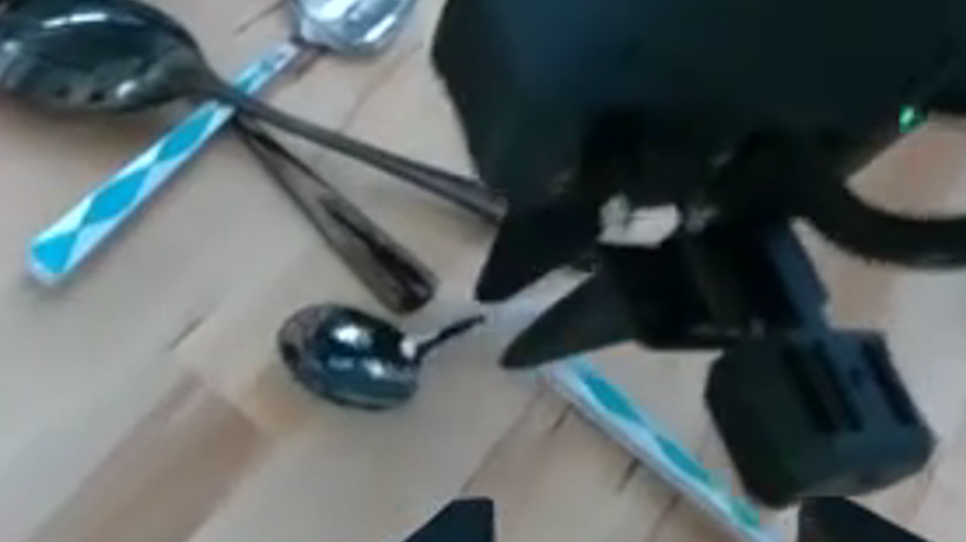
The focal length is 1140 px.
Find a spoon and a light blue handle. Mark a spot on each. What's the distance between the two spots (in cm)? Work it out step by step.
Spoon: pixel (351, 358), depth: about 31.0 cm
Light blue handle: pixel (110, 204), depth: about 29.1 cm
Difference across the image: about 7.1 cm
Depth difference = 31.0 - 29.1 = 1.9 cm
Distance = sqrt(difference across the image^2 + depth difference^2) = sqrt(7.1^2 + 1.9^2) = 7.3 cm
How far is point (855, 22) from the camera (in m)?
0.158
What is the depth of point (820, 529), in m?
0.099
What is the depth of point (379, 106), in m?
0.368
